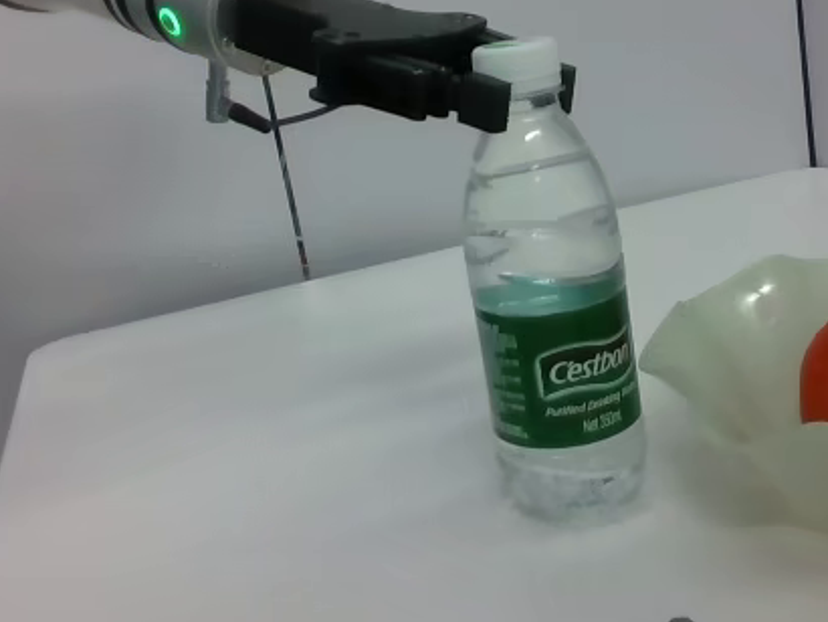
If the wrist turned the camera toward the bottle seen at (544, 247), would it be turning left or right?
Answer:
Right.
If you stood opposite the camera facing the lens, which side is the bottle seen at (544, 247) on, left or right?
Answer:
Left.
